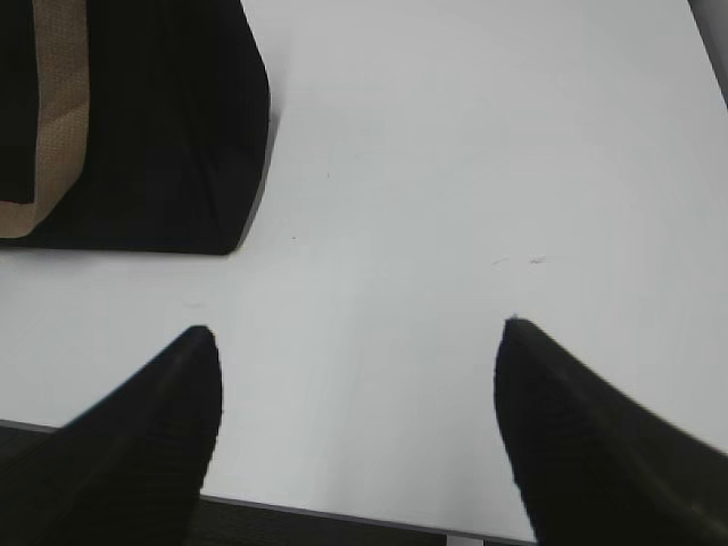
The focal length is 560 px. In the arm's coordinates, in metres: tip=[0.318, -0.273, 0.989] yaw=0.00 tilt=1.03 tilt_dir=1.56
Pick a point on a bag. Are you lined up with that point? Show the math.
Bag: pixel (172, 137)
Spot straight below the gripper: (353, 530)
Gap right in the picture ~ -0.101 m
Gap up in the picture ~ 0.186 m
Picture right, in the arm's axes = (cos(yaw), sin(yaw)) = (cos(0.00), sin(0.00)) = (1.000, 0.000)
Picture up, in the arm's axes = (-sin(yaw), cos(yaw)) = (0.000, 1.000)
Move = gap right * picture right + gap up * picture up = -0.101 * (1.000, 0.000) + 0.186 * (0.000, 1.000) = (-0.101, 0.186) m
Target = tip + move = (0.318, -0.273) + (-0.101, 0.186) = (0.217, -0.087) m
Distance to move = sqrt((-0.101)**2 + 0.186**2) = 0.212 m
Lined up (within 0.02 m)? 0.212 >= 0.02, so no
